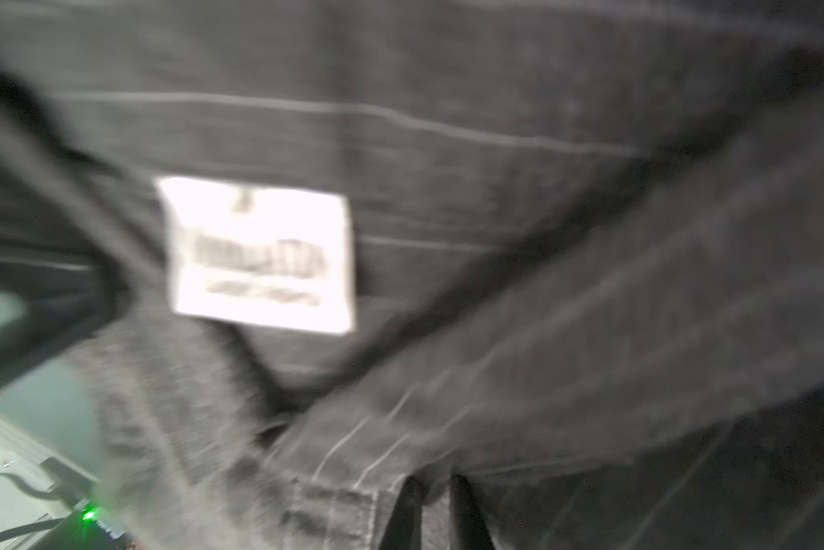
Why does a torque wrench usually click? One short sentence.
It clicks to signal that the set torque has been reached.
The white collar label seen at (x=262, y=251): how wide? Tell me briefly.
It measures about 3.4 cm.
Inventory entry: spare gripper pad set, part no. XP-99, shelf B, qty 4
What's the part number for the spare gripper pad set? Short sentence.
The part number is XP-99.
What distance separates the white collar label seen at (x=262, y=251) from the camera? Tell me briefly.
The depth is 6.0 cm.
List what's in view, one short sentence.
Dark striped fabric with a sewn-in label, dark gripper tips at the bottom edge, a dark object at the left edge, and some equipment with a cable and a small light in the lower left corner.
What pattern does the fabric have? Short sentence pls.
It has thin, pale, widely spaced stripes on a dark background.
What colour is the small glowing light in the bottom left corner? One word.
Green
